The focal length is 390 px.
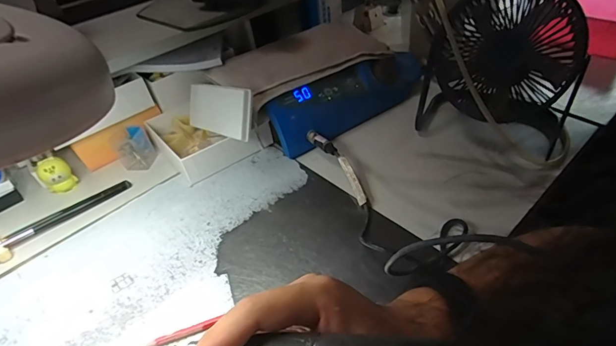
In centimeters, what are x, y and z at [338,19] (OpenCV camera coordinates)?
(6.2, -29.3, 76.2)

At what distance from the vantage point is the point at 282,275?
388mm

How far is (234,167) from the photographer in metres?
0.527

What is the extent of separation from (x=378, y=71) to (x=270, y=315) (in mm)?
454

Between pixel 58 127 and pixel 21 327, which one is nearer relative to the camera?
pixel 58 127

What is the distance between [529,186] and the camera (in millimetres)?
464

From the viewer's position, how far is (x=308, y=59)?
542 mm

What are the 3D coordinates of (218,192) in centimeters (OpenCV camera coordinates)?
(-10.7, 2.5, 49.2)

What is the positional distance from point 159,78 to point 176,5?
0.344 ft

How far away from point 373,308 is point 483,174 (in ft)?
1.071

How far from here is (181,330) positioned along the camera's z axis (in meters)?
0.353

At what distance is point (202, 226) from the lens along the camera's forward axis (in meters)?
0.454

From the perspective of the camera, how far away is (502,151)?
1.584 ft

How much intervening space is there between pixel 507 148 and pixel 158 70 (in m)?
0.479

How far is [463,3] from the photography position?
0.498 m

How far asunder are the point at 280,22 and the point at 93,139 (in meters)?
0.401

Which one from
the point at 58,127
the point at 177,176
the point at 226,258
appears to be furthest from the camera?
the point at 177,176

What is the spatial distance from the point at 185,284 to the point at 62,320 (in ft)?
0.373

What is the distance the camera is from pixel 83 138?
540 millimetres

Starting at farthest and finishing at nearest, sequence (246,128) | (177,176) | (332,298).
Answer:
1. (177,176)
2. (246,128)
3. (332,298)

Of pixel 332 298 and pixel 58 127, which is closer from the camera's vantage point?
pixel 58 127

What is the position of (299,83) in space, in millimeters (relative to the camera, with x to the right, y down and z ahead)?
(-9, -116, 521)

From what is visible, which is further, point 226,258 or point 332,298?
point 226,258
